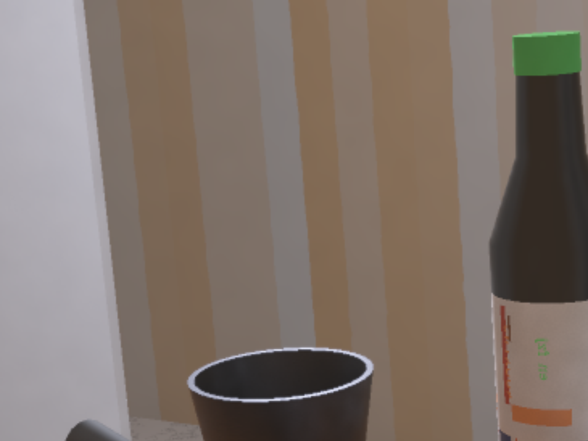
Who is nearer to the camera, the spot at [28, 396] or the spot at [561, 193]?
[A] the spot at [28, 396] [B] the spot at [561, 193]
[B] the spot at [561, 193]
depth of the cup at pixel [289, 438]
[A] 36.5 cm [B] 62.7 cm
[B] 62.7 cm
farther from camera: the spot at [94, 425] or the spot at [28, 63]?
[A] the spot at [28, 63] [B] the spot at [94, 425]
[A] the spot at [28, 63]
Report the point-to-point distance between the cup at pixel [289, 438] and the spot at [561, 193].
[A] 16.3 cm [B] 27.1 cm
[A] 16.3 cm
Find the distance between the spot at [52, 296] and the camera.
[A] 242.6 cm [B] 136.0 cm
[A] 242.6 cm
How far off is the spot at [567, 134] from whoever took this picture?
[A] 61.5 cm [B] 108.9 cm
[A] 61.5 cm
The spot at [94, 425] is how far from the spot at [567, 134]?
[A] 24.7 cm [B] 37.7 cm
[A] 24.7 cm
